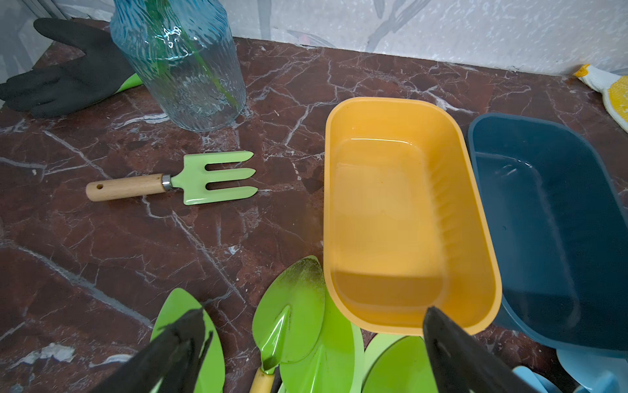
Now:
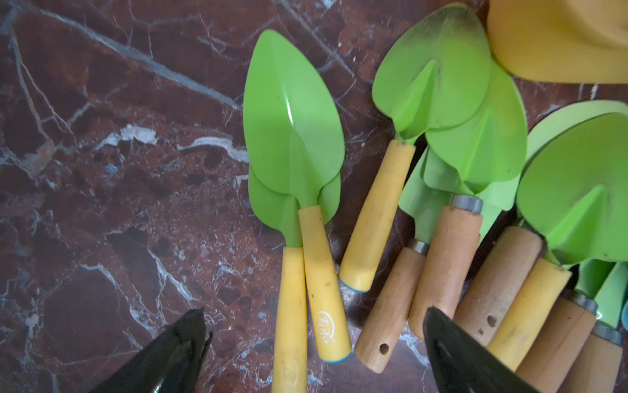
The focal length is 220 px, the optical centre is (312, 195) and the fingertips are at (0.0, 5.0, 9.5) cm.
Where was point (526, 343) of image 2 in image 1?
out of view
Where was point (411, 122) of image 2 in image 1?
[274, 352]
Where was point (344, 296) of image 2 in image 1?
out of view
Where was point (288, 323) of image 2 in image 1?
out of view
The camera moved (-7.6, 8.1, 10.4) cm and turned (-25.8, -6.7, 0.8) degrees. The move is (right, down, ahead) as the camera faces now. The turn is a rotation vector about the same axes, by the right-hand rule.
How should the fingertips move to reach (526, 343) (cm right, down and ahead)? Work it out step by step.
Match in image 1: out of view, so can't triangulate
Depth by eye ~ 14.4 cm
Right of the camera ~ 14.0 cm
Down from the camera ~ 9.1 cm
Offset = (right, down, depth) - fingertips = (14.0, 9.1, 14.4) - (0.0, 5.0, 9.5) = (14.0, 4.1, 4.9) cm
Between the fingers? no
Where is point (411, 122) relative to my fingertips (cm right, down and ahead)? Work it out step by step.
Match in image 1: (274, 352)
Lens distortion: small, but non-square pixels can throw off triangulation
Depth by eye ~ 14.9 cm
Right of the camera ~ 6.7 cm
Down from the camera ~ -4.6 cm
Offset = (right, down, depth) - fingertips = (6.7, -4.6, 14.9) - (0.0, 5.0, 9.5) = (6.7, -9.6, 5.4) cm
Between the fingers? no
